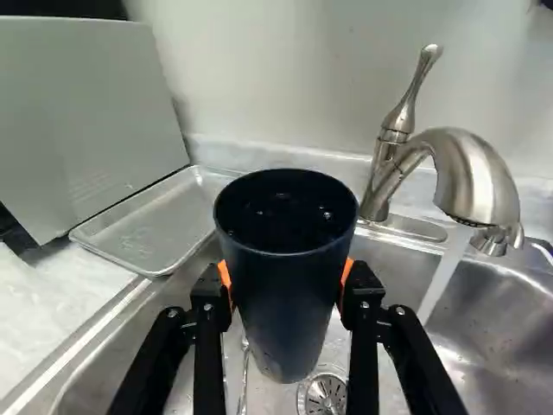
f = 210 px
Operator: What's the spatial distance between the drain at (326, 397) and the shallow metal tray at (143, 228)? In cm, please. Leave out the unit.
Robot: 46.0
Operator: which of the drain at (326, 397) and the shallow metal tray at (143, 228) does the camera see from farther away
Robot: shallow metal tray
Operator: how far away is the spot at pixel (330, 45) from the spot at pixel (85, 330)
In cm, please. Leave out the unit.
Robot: 55.9
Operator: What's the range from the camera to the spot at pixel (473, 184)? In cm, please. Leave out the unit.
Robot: 14.1
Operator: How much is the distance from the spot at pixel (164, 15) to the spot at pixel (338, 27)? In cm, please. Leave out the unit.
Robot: 37.8
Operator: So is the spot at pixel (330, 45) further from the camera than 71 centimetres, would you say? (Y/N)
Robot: N
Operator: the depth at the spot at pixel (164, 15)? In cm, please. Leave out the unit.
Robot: 42.9
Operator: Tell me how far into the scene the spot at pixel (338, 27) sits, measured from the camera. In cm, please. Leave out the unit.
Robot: 34.4
